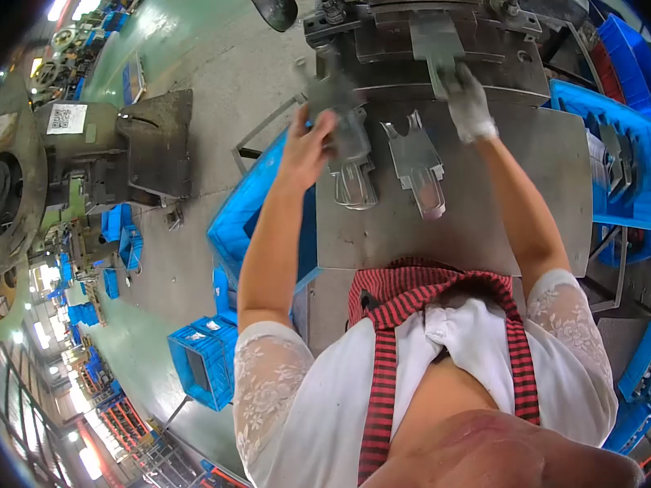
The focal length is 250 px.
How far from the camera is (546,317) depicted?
0.171m

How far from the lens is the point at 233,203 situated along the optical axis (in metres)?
0.648

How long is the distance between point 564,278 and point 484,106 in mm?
244

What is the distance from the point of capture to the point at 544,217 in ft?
0.744

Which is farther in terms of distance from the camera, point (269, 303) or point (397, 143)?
point (397, 143)

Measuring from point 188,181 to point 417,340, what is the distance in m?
1.884

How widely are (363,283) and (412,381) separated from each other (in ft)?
0.987

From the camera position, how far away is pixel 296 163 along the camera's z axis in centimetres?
30.3

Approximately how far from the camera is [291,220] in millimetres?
326

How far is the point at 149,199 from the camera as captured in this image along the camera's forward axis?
1.538 m

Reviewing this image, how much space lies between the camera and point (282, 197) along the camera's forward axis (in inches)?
12.25

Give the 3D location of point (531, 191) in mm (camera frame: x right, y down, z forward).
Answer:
(265, -73, 236)

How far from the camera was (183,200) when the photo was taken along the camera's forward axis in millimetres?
1690

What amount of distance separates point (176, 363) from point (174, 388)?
255.0 cm

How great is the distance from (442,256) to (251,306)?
35.0 cm

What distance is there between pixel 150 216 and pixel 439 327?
100.76 inches

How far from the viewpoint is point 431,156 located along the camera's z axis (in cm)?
37.8

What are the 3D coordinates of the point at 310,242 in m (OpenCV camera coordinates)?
(-0.032, -0.004, 0.546)

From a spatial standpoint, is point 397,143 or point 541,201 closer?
point 541,201

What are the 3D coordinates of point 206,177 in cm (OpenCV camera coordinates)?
(-86.5, -48.4, 160.8)
